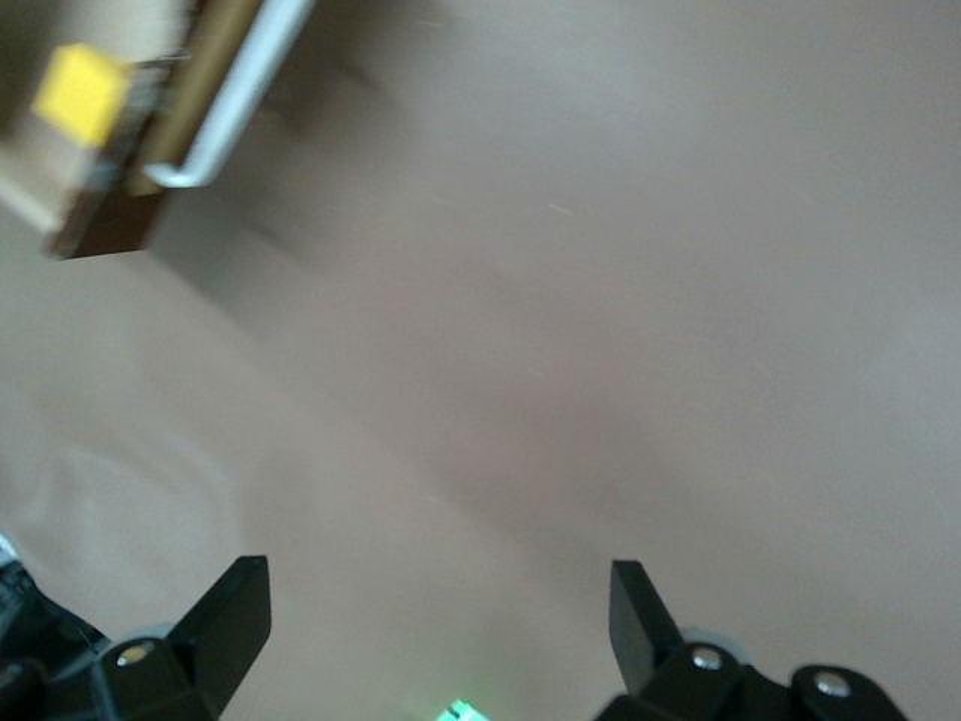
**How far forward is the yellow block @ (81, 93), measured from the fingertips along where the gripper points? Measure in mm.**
243 millimeters

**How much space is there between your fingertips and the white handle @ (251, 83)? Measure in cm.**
36.9 centimeters

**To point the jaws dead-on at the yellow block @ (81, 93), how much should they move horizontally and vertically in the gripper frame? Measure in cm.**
Left by 25.2 centimeters; up by 21.0 centimeters

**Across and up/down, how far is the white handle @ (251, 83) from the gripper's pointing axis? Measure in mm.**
Left by 145 millimeters; up by 222 millimeters

